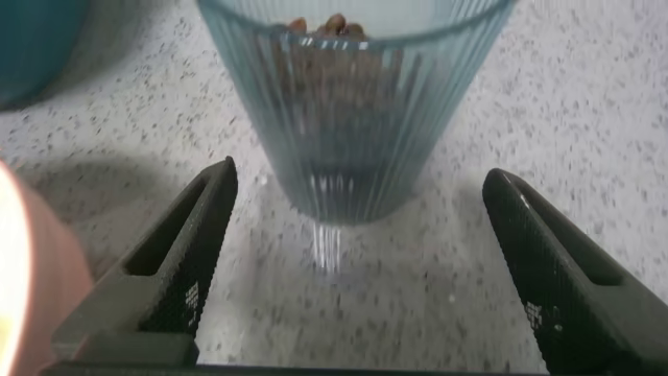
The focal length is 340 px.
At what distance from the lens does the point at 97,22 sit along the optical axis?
23.2cm

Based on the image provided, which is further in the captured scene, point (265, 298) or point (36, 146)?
point (36, 146)

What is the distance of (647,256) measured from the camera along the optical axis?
0.151 meters

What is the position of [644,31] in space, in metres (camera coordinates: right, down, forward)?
(0.206, -0.105, 0.221)

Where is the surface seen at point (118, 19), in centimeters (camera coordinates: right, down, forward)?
(-14.8, -12.0, 23.3)

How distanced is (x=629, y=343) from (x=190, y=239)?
0.318 feet

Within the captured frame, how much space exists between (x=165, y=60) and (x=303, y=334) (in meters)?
0.186

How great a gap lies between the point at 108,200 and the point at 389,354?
0.496 feet

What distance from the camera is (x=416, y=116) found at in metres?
0.090

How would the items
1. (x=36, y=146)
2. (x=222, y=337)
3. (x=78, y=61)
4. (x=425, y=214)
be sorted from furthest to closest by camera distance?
(x=78, y=61) > (x=36, y=146) > (x=425, y=214) > (x=222, y=337)

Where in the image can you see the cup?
(350, 104)

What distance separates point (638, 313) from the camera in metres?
0.069

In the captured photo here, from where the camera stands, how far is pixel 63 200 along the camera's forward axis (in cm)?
16.8

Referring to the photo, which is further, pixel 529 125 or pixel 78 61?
pixel 78 61

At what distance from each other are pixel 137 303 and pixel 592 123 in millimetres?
227

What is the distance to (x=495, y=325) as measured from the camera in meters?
0.139

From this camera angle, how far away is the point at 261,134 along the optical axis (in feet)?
0.377

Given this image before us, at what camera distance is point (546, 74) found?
0.670ft
